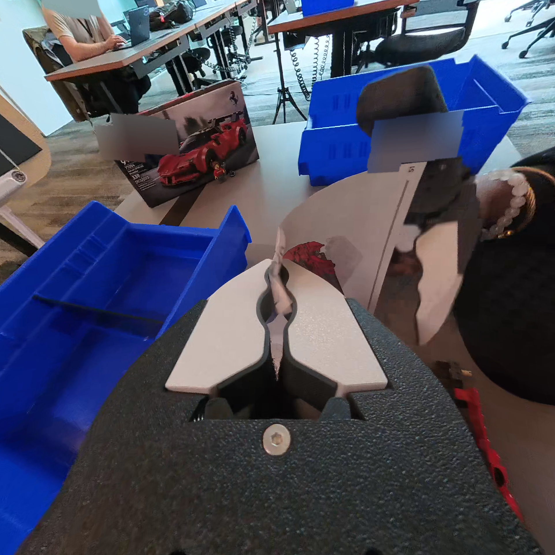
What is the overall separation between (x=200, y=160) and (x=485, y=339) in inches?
20.60

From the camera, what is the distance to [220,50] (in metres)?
3.098

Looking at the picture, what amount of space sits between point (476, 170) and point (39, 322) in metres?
0.627

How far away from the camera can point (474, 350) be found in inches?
8.51

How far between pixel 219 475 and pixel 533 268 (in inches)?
13.43

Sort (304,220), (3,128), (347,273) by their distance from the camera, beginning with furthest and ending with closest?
(3,128) → (347,273) → (304,220)

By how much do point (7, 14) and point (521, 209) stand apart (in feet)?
18.947

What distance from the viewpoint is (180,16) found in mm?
2349

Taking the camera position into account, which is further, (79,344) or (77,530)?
(79,344)

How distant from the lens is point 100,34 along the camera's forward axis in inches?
81.55

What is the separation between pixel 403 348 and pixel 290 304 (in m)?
0.044

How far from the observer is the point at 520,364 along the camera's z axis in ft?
0.641

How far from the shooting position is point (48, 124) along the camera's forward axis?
3.529m

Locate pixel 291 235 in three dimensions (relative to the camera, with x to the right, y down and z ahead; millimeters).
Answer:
(8, -24, 134)

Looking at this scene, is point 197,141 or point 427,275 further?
point 197,141

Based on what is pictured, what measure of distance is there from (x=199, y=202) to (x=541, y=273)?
50.8 cm

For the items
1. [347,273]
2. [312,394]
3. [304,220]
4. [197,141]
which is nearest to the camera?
[312,394]

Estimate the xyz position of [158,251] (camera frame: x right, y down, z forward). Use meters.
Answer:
(-0.191, -0.043, 0.374)

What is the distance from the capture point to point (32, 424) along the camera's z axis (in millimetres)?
255

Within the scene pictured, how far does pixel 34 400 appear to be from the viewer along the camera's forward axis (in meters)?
0.267

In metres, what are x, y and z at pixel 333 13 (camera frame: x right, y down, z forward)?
(0.281, -1.326, 1.169)

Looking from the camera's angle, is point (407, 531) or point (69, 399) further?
point (69, 399)

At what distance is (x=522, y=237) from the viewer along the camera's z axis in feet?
0.845
